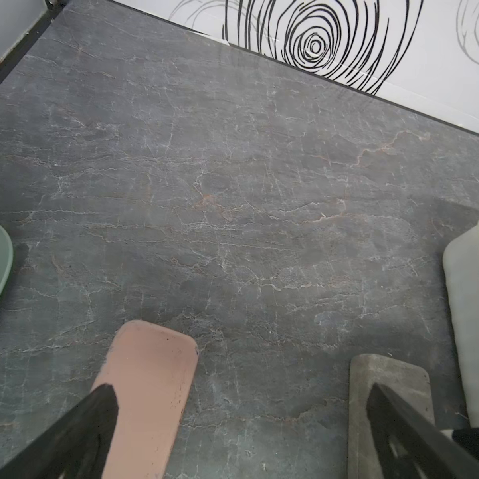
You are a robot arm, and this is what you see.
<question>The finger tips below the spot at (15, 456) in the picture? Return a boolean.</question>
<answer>False</answer>
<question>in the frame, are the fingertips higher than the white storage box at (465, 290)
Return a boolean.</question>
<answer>False</answer>
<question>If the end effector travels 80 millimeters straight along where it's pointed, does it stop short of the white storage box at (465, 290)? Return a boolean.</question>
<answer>True</answer>
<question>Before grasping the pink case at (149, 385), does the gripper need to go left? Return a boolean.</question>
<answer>True</answer>
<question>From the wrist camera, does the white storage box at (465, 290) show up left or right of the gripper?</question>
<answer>right</answer>
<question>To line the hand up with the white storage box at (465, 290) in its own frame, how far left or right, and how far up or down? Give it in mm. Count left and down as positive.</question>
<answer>[-251, 94]</answer>
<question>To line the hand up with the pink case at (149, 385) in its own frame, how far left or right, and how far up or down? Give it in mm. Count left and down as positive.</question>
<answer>[72, 94]</answer>
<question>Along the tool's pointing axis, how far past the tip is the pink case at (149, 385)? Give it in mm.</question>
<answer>73</answer>
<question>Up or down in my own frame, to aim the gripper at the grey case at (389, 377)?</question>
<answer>down</answer>
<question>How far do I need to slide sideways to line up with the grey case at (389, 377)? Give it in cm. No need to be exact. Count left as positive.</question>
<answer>-14</answer>
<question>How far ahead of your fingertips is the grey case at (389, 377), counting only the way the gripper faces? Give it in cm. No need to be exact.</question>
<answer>11</answer>
